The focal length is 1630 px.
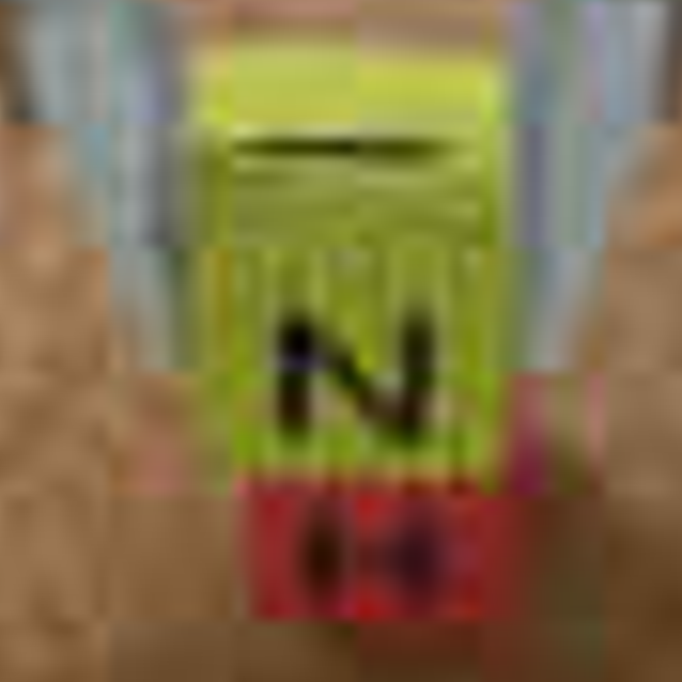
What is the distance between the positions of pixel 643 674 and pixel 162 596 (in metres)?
0.066

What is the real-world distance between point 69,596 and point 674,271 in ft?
0.355

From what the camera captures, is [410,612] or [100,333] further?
[100,333]

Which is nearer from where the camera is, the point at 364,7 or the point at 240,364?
the point at 240,364

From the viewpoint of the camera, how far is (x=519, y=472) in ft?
0.673

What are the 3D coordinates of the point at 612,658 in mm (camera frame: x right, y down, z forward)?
(36, 43, 220)

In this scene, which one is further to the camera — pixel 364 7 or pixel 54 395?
pixel 364 7

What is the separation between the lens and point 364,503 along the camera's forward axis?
7.97 inches

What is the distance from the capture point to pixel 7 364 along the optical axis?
0.815 feet

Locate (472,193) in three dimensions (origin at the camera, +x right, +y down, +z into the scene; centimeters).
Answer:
(1.4, -1.6, 17.2)

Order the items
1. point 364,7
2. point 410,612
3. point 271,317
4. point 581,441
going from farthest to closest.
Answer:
point 364,7
point 581,441
point 410,612
point 271,317

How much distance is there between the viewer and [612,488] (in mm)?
236

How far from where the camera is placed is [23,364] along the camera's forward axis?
0.249 metres

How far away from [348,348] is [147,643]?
6.4 centimetres

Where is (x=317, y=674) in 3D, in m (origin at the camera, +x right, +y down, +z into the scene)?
(-0.003, 0.044, 0.218)

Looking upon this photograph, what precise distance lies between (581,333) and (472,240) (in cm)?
8.9

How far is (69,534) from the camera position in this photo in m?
0.231

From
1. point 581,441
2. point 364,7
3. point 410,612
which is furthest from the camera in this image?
point 364,7

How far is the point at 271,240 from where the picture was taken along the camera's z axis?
0.170 meters

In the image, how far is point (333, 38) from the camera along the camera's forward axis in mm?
295

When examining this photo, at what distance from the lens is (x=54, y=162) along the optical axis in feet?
0.901

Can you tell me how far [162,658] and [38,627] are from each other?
17mm

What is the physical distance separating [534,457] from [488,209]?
0.077 m
